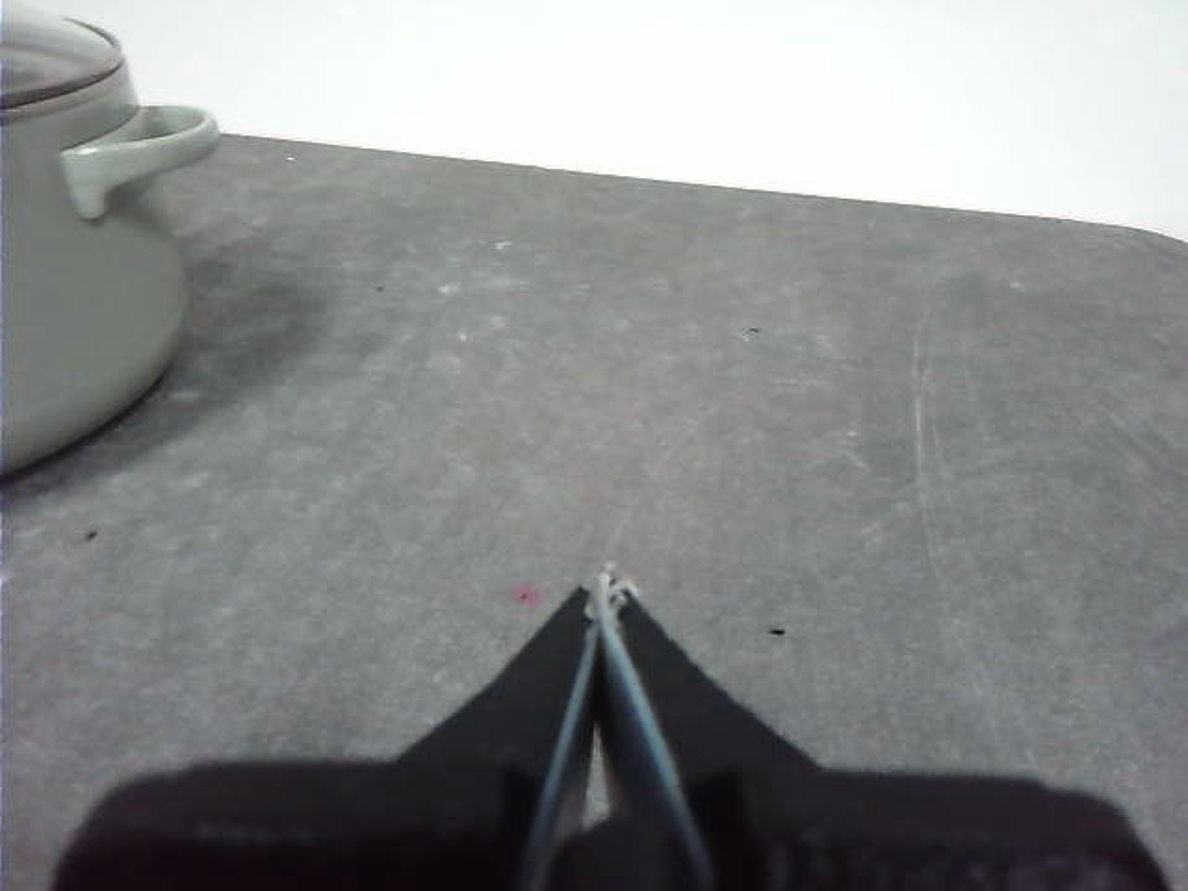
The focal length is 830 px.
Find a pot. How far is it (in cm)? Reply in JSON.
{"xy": [93, 286], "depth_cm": 31.3}
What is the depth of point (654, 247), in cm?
59.0
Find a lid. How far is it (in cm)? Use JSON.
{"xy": [77, 56], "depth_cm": 33.7}
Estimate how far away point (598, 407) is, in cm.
40.5
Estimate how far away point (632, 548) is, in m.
0.320
